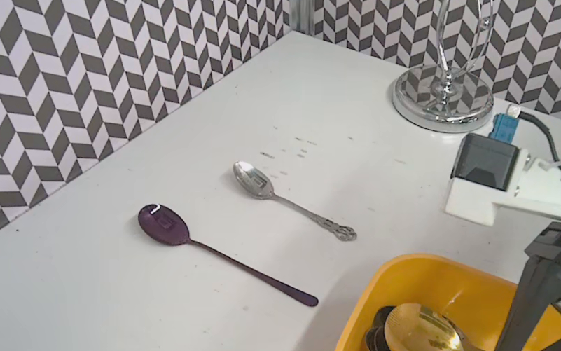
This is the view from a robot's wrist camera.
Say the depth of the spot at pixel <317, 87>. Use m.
0.75 m

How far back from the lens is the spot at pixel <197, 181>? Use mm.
586 mm

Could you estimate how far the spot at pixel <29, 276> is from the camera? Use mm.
481 mm

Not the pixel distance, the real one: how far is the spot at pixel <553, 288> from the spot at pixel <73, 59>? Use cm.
52 cm

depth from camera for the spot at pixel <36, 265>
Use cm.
49 cm

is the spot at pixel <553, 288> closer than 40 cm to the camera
yes

